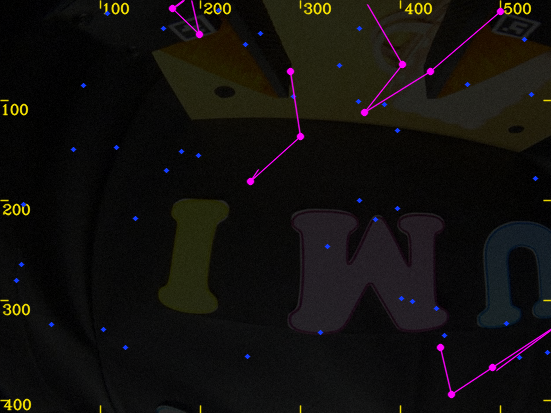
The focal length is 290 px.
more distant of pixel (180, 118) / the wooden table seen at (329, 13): pixel (180, 118)
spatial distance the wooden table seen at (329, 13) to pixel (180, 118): 576 millimetres
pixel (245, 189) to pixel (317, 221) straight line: 200 millimetres
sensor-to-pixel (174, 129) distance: 804 millimetres
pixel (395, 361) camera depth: 486 millimetres
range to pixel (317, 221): 621 millimetres
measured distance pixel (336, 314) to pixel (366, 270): 127 millimetres
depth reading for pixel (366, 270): 559 millimetres
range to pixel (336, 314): 544 millimetres
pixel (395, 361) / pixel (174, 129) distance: 920 millimetres
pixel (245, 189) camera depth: 688 millimetres
